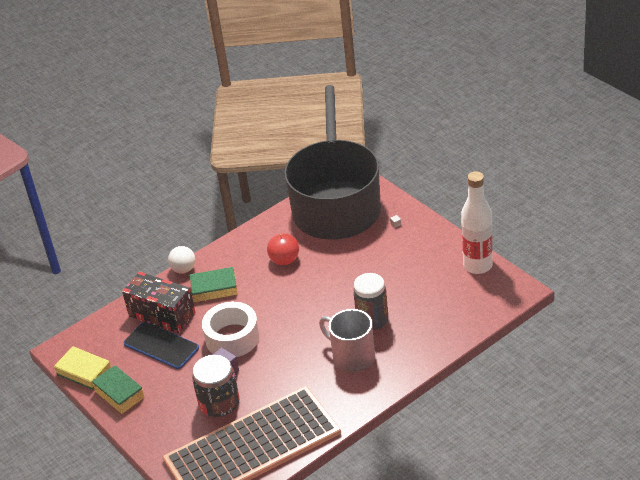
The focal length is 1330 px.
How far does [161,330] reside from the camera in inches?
104.74

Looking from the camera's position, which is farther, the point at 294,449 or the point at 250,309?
the point at 250,309

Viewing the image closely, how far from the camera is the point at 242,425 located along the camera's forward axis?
96.17 inches

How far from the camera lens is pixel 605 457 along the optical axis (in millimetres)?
3424

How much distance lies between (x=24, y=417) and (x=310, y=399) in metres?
1.501

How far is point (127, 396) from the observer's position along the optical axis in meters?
2.505

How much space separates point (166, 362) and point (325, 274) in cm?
38.4

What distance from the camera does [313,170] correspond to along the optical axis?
2931 mm

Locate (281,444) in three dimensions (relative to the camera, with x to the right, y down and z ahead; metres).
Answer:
(-0.069, 0.369, 2.402)

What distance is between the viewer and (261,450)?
239.5 cm

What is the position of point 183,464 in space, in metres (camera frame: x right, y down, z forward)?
(-0.245, 0.402, 2.388)

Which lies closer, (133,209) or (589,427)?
(589,427)

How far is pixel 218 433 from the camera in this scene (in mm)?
2434

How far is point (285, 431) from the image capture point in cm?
242.2

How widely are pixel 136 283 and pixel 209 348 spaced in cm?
20.8

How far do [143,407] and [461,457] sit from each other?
1.205m

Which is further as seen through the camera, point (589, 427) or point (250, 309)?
point (589, 427)
